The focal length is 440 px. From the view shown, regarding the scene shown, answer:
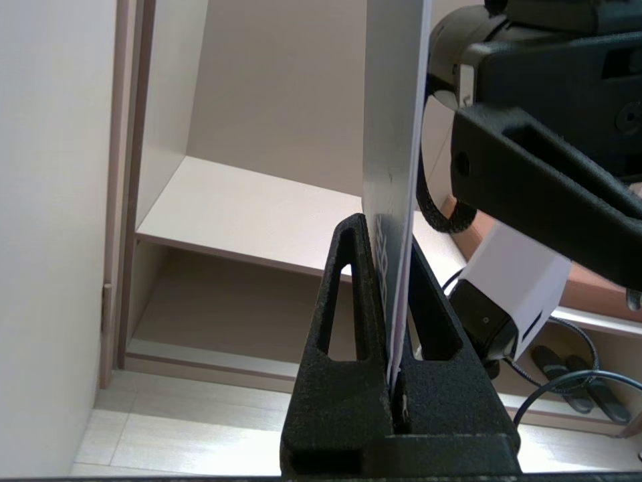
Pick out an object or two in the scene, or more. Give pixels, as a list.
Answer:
- sign (394, 134)

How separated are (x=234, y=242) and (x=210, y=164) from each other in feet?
1.21

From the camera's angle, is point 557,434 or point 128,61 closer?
point 128,61

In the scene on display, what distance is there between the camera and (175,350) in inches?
41.19

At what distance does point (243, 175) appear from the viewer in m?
1.24

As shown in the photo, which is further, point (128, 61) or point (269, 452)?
point (269, 452)

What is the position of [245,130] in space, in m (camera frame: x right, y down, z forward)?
(-0.211, -0.307, 1.226)

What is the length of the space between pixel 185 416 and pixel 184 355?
0.14m

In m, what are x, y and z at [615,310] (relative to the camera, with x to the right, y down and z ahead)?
(0.787, 0.185, 1.134)

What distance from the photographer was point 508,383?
1250 millimetres

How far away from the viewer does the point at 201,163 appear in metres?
1.22

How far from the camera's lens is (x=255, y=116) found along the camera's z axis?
120.9cm

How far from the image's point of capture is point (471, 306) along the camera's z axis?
405mm

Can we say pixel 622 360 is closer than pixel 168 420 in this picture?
No

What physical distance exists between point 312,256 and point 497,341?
63.5 cm

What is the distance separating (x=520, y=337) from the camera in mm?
400

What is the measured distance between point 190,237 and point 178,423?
0.41 meters

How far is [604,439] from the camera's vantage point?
128.8 cm
